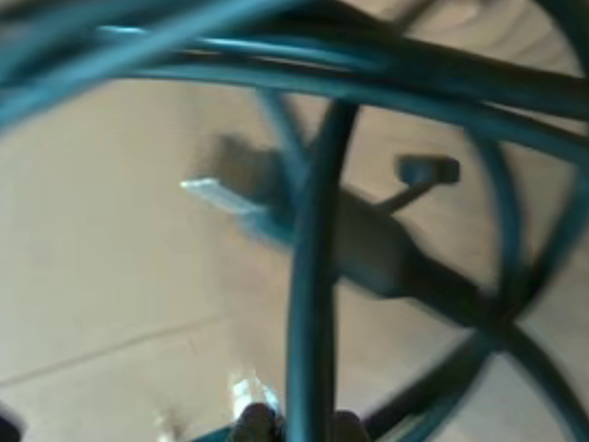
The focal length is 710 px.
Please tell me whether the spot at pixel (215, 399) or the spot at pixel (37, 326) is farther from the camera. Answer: The spot at pixel (215, 399) is more distant.
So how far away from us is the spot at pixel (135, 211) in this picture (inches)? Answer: It's 31.3 inches away.
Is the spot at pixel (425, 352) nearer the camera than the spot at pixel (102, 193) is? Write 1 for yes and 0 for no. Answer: 1
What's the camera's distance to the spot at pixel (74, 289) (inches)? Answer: Depth: 30.7 inches.
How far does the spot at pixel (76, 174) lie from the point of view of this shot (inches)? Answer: Looks like 29.7 inches.
